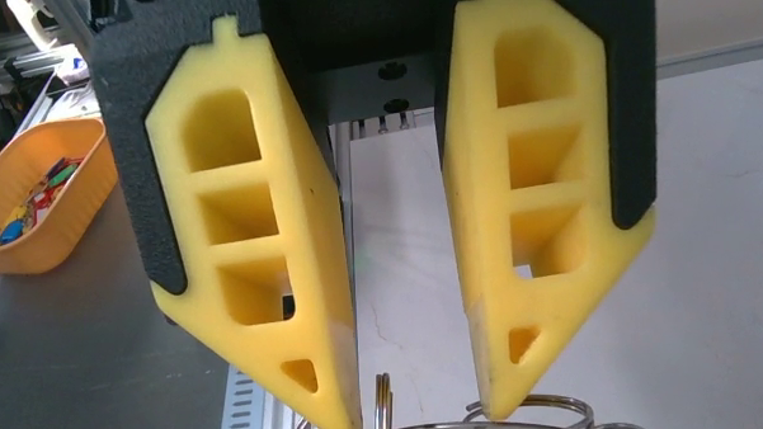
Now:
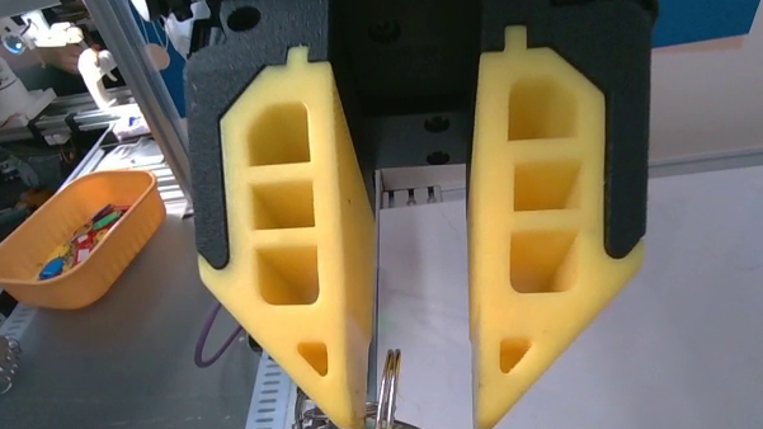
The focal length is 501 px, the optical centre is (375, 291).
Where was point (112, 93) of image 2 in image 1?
[51, 32]
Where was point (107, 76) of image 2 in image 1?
[41, 12]
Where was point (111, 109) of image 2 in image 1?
[52, 51]
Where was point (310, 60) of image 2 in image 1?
moved
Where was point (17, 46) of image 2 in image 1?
out of view
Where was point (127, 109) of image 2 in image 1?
[70, 50]
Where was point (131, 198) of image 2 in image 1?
[84, 149]
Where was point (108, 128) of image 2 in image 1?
[53, 73]
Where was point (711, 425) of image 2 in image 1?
[697, 341]
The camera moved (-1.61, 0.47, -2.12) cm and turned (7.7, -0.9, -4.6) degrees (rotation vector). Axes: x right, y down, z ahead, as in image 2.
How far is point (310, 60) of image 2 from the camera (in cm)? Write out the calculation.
Match in image 1: it moved, so can't triangulate
Depth by eye ≈ 8.4 cm
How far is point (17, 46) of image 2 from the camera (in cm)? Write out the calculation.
Match in image 1: out of view, so can't triangulate
Depth by eye ≈ 101.8 cm
